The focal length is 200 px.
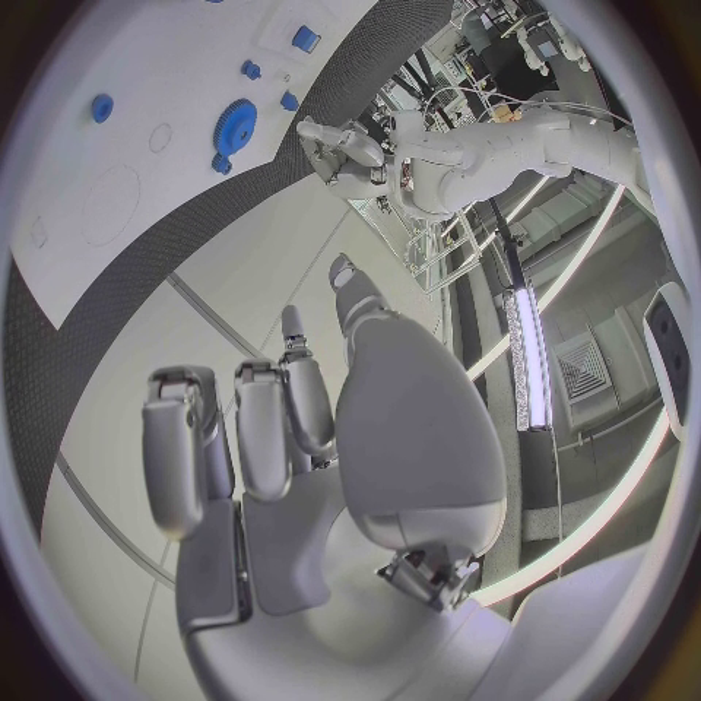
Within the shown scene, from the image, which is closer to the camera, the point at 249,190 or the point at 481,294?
the point at 249,190

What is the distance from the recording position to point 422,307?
1498 millimetres

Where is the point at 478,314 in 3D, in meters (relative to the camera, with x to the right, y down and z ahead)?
(1.832, -0.386, 2.310)

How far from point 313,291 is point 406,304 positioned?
714 mm

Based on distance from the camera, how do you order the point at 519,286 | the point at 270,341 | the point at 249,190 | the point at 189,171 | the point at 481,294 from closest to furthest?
the point at 189,171
the point at 249,190
the point at 519,286
the point at 270,341
the point at 481,294

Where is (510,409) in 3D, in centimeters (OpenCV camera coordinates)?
(171.1, 49.0, 156.6)

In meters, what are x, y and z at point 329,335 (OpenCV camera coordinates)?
(-0.087, -0.073, 1.205)

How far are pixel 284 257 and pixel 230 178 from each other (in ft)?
2.779

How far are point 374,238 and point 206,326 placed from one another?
1105mm

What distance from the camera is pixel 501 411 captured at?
165.0 cm

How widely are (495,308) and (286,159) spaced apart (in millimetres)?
2708

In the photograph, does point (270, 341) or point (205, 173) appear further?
point (270, 341)

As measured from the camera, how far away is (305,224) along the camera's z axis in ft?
3.512

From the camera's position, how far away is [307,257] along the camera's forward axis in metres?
1.094

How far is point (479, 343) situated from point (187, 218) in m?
2.725

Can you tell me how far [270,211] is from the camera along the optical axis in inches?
37.89

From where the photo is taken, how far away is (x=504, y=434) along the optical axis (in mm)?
1538

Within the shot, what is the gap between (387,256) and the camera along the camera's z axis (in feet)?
4.313

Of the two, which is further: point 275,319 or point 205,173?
point 275,319

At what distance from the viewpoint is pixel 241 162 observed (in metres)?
0.215

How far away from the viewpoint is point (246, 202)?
1.072ft

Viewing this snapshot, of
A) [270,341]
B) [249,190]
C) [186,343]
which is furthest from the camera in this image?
[270,341]

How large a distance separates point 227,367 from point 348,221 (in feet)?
3.294
